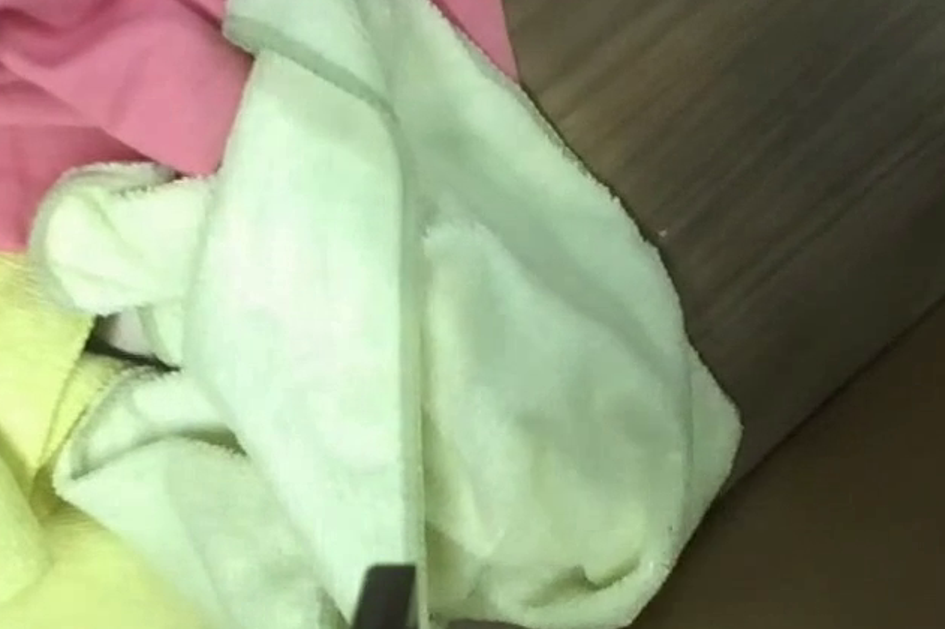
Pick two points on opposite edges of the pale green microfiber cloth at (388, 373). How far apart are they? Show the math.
Actual size ≈ 18.0 cm
Opposite edges: (154, 166), (645, 601)
Size in pixels = √((645 - 154)² + (601 - 166)²) = 656 px
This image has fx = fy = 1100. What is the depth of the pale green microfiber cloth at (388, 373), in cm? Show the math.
Distance = focal length × actual size / size in pixels = 1100 × 18.0 / 656 = 30.2 cm
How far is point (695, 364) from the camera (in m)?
0.331
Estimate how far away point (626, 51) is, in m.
0.322
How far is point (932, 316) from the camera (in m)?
0.342
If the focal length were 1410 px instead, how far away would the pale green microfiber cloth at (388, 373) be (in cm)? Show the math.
Distance = focal length × actual size / size in pixels = 1410 × 18.0 / 656 = 38.7 cm
